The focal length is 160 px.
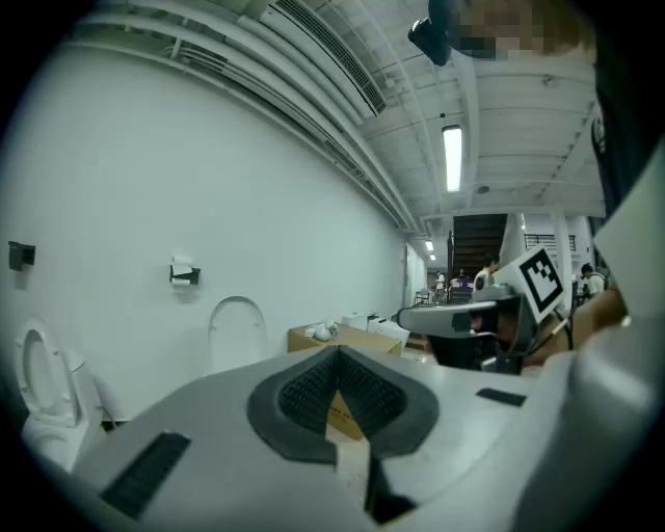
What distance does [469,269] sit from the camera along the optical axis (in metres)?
3.600

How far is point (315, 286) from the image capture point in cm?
157.2

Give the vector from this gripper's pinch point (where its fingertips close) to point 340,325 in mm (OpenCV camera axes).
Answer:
(41, 586, 1526)

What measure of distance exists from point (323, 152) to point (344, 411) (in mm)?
2352

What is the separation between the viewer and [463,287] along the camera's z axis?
2.591 m

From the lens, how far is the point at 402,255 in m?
4.040

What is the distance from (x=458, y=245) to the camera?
3392 millimetres

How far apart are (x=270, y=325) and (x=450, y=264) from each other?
4.853 m

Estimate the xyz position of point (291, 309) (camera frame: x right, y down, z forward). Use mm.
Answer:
(-393, 377, 1340)

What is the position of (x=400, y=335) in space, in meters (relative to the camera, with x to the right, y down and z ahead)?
(0.947, 1.001, 2.095)

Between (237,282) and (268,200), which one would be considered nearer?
(237,282)

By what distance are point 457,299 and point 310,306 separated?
2.878m

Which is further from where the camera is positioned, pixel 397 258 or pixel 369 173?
pixel 397 258

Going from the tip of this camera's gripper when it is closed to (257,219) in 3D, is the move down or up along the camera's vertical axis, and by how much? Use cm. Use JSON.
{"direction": "up", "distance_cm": 40.9}

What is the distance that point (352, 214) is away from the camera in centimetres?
212.3

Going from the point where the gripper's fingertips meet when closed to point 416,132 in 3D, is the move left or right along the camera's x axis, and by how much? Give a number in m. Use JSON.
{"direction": "right", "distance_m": 0.951}

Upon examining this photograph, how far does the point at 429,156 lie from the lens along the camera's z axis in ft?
5.654

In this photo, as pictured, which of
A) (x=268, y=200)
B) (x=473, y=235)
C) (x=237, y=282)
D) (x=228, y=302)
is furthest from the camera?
(x=473, y=235)

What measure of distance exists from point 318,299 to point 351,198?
1.458m

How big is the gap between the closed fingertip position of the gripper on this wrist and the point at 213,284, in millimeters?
1084

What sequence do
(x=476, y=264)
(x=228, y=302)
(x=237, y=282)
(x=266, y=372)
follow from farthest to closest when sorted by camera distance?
(x=476, y=264), (x=237, y=282), (x=228, y=302), (x=266, y=372)

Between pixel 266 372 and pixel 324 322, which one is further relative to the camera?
pixel 324 322

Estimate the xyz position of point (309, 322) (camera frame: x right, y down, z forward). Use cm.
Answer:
(-26.5, 55.6, 149.8)

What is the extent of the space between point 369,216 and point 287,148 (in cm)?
166.0

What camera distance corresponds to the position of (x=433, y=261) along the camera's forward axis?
4677 millimetres

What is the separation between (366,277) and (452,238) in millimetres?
3016

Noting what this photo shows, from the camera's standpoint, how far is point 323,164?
1648mm
